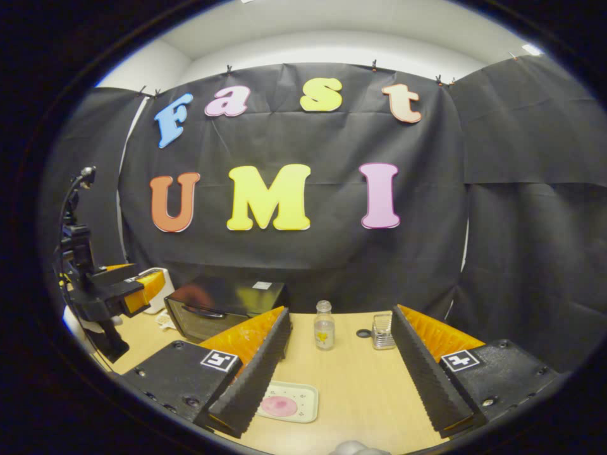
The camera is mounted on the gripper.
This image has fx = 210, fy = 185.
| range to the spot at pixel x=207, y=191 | 35.8 in. |
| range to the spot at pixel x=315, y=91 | 33.6 in. |
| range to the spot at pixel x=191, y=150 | 35.3 in. |
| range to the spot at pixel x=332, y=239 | 33.5 in. |
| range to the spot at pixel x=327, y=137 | 33.8 in. |
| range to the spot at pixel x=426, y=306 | 31.0 in. |
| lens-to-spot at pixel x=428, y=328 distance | 3.6 in. |
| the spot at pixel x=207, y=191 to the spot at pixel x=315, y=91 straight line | 31.7 in. |
